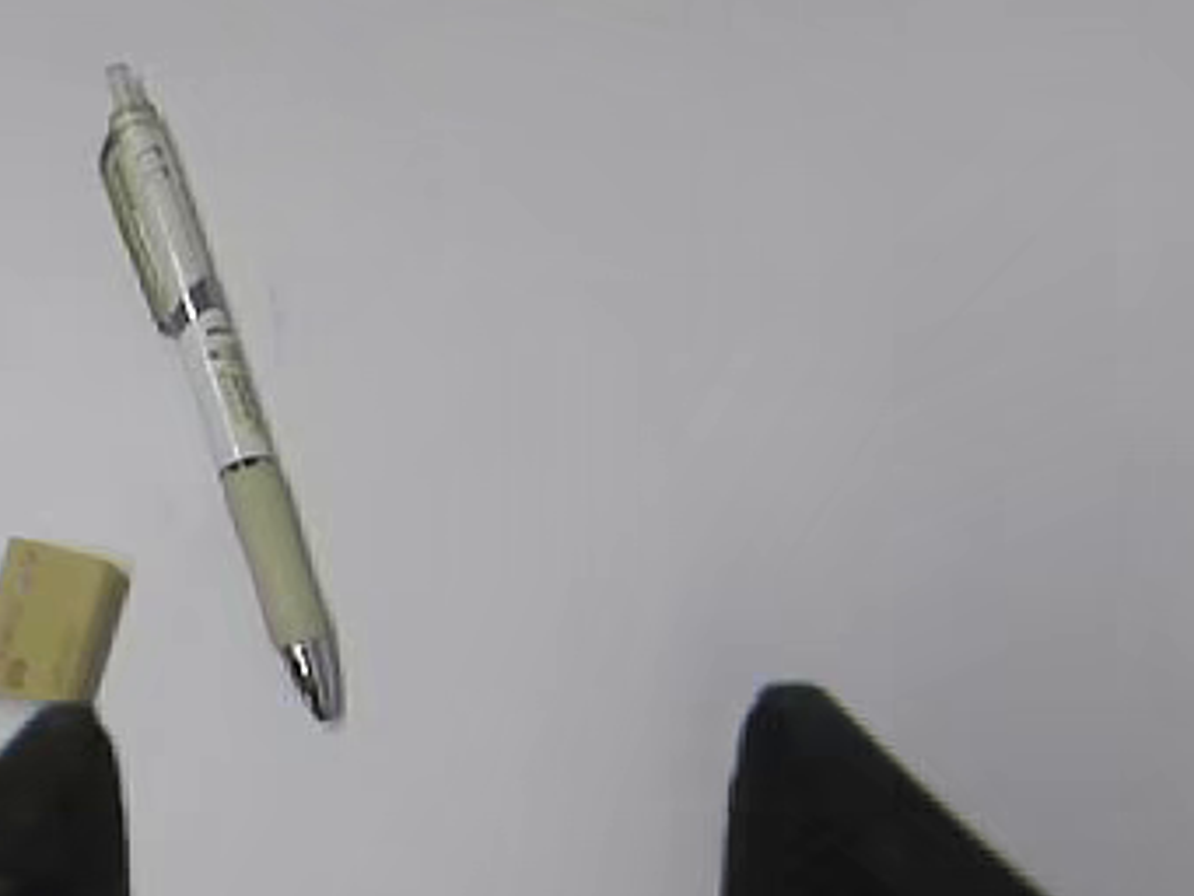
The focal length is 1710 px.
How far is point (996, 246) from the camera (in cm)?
36.6
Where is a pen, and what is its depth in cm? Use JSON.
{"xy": [145, 180], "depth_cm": 36.1}
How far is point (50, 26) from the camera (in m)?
0.38
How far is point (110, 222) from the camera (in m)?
0.37
